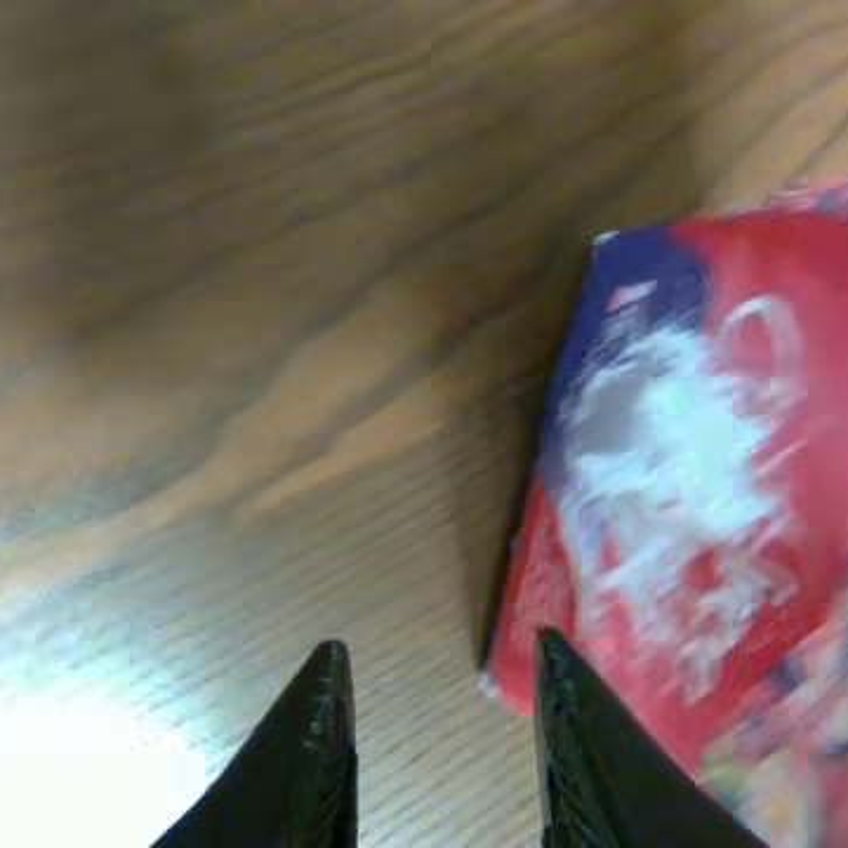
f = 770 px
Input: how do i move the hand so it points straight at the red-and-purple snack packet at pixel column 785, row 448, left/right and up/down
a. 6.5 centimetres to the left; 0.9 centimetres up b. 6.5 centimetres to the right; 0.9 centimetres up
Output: b.
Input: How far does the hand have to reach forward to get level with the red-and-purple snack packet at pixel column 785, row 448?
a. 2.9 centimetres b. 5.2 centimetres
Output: b.
